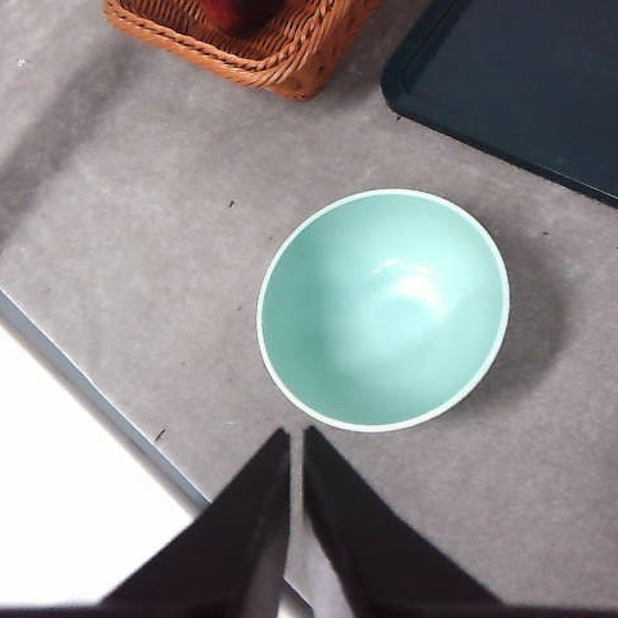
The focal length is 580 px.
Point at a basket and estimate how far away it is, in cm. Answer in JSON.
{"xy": [292, 54], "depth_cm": 33.5}
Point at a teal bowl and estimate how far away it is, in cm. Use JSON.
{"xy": [384, 299], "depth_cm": 32.8}
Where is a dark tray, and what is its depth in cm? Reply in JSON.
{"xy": [571, 89], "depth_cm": 32.4}
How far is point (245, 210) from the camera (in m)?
0.39
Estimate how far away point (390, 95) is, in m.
0.37
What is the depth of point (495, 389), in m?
0.29
